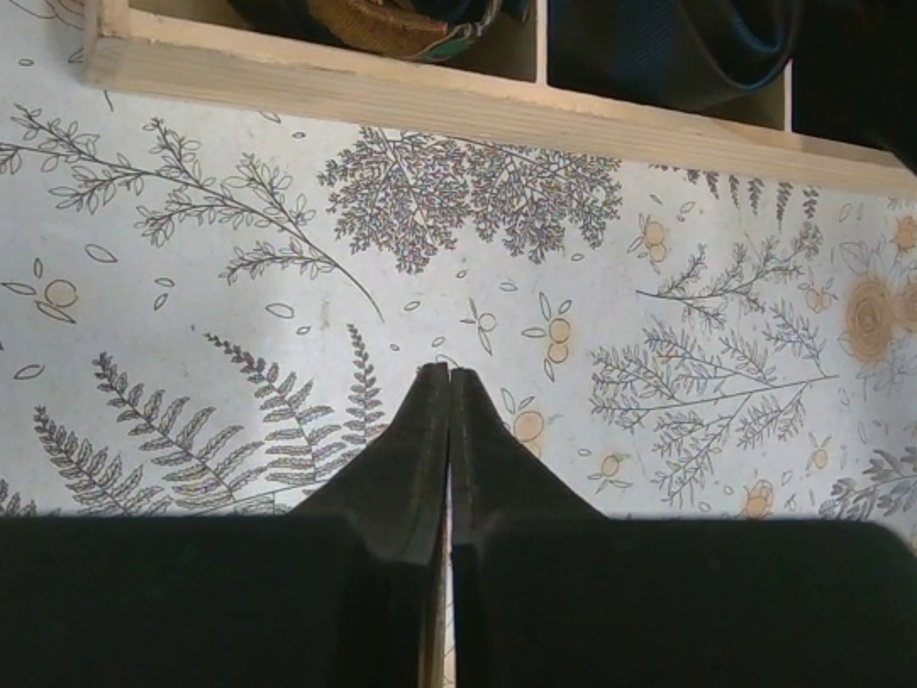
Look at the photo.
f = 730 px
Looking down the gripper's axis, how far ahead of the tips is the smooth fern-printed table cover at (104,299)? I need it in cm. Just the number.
4.1
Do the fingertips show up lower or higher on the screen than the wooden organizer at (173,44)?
Lower
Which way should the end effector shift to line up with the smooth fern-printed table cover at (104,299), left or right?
left
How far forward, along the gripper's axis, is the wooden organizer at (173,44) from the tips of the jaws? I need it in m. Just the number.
0.062
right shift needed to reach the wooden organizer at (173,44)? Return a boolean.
False
